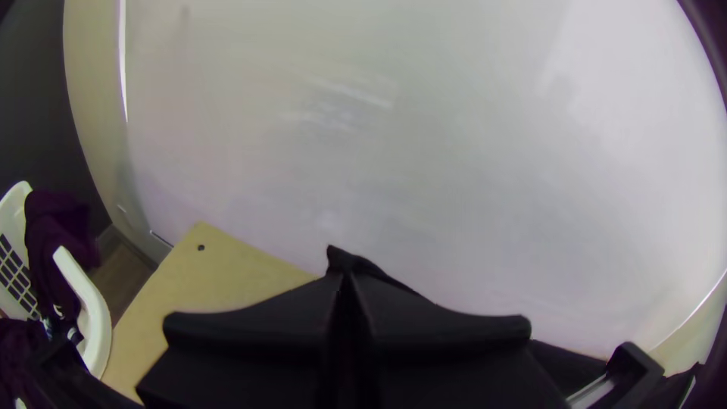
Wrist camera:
Which lies at a shorter distance from the camera: pixel (140,159) or pixel (236,241)?
a. pixel (140,159) b. pixel (236,241)
Answer: b. pixel (236,241)
I'm trying to figure out if pixel (555,308) or pixel (336,60) is closer to the camera. Which?
a. pixel (336,60) b. pixel (555,308)
Answer: a. pixel (336,60)
How far is pixel (494,39) from where the picture was taken?
a. 59 cm b. 16 cm c. 31 cm
Answer: b. 16 cm
distance from pixel (140,159) to pixel (555,308)?
a. 19 cm b. 40 cm c. 86 cm
Answer: c. 86 cm
How far away does pixel (481,173) sit from the point where this was shot?
a. 14 cm b. 81 cm c. 45 cm d. 25 cm
Answer: d. 25 cm
Estimate the distance from the camera to pixel (310,278).
a. 51 cm b. 22 cm c. 14 cm d. 33 cm
Answer: b. 22 cm
